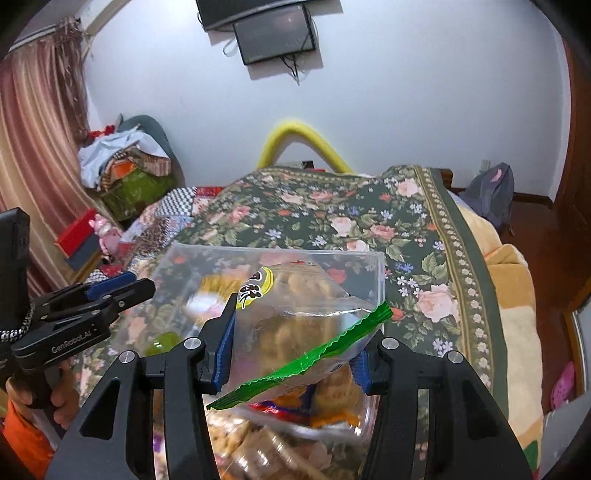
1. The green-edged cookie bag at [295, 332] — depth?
9.3 cm
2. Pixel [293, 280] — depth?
11.9 cm
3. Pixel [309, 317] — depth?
9.3 cm
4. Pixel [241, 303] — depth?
10.2 cm
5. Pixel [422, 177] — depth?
42.0 cm
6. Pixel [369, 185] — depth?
46.5 cm
